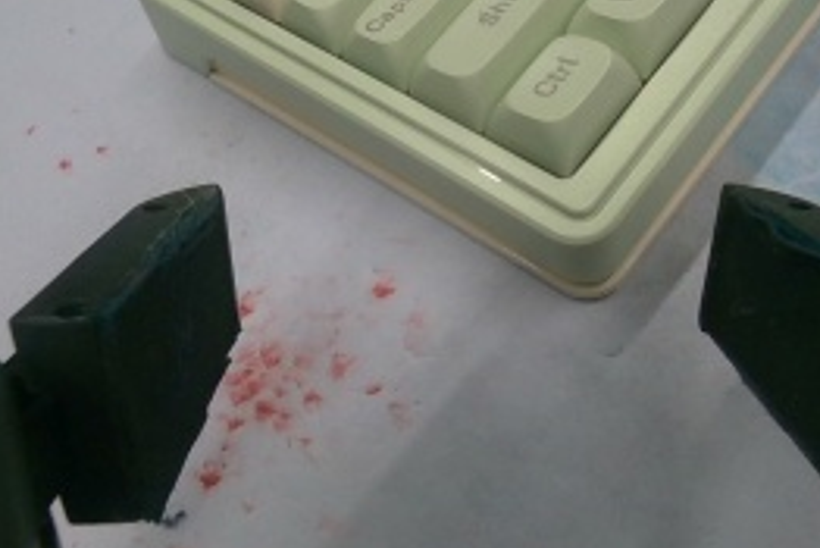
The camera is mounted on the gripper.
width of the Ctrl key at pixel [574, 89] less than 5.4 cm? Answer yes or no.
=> yes
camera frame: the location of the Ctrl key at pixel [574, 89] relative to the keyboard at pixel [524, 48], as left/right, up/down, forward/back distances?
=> right 0.7 cm, down 1.0 cm and back 0.9 cm
